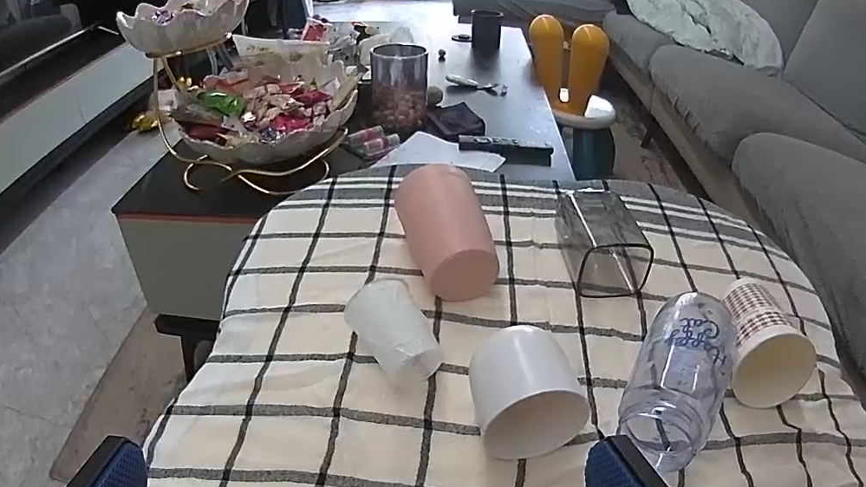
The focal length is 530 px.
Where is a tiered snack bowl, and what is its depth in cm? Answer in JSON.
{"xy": [269, 109], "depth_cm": 75.2}
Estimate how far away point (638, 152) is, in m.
1.72
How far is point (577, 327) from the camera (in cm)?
40.6
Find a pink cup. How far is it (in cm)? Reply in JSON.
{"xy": [446, 230], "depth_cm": 41.2}
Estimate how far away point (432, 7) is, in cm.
377.5
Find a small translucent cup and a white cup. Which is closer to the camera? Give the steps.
Small translucent cup: at (394, 330), depth: about 35.6 cm
White cup: at (524, 391), depth: about 28.4 cm
Comparison: 28.4 < 35.6
Closer: white cup
